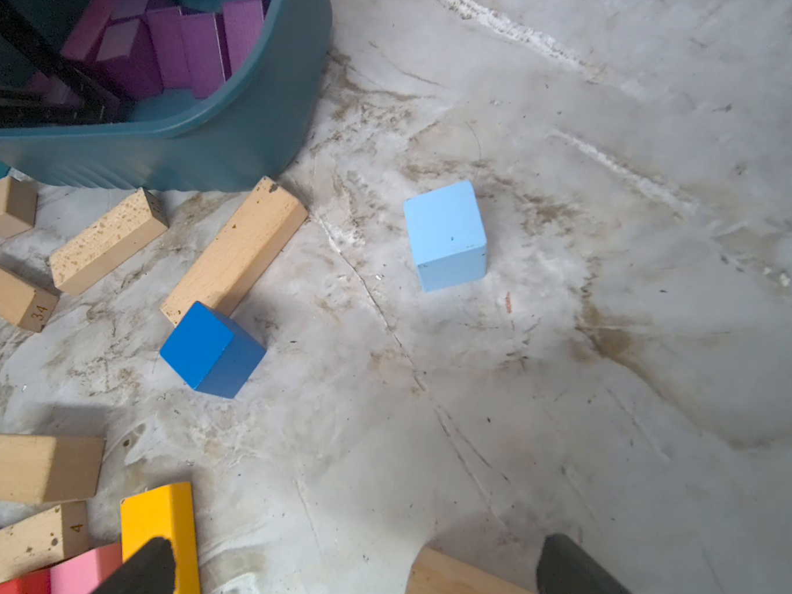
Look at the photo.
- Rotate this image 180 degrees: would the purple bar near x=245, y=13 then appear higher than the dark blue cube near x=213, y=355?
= no
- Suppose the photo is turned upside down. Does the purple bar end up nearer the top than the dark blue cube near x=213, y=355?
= no
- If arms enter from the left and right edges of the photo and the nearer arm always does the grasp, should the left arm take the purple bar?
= yes
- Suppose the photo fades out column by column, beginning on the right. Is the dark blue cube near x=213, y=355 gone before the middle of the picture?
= no
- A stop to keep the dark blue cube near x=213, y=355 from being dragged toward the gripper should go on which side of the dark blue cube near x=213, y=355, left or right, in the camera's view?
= right
